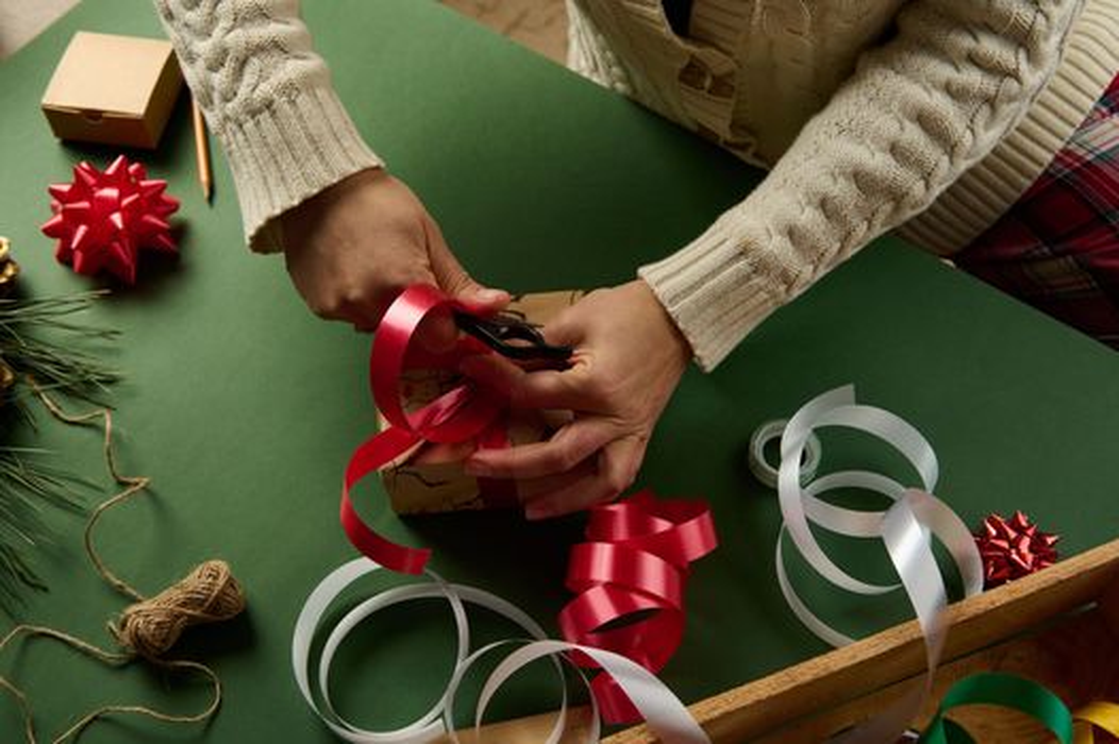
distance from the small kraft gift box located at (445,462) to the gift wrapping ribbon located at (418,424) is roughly 30 mm
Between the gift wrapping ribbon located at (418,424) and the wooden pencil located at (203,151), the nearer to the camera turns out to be the gift wrapping ribbon.
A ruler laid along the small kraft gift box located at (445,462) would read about 170 mm.
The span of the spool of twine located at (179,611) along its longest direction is 81 mm.
